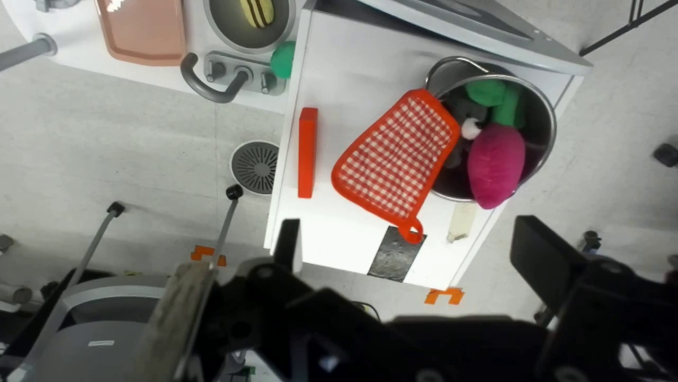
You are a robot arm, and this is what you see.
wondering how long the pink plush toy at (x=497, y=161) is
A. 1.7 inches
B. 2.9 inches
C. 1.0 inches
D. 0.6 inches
B.
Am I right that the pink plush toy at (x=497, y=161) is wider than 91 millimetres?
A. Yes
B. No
B.
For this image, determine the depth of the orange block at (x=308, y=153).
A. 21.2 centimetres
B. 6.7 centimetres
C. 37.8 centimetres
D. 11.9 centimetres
C.
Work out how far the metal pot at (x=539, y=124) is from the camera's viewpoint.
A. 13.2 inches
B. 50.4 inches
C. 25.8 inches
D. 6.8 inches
A.
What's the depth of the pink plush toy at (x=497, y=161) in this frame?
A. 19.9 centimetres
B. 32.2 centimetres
B.
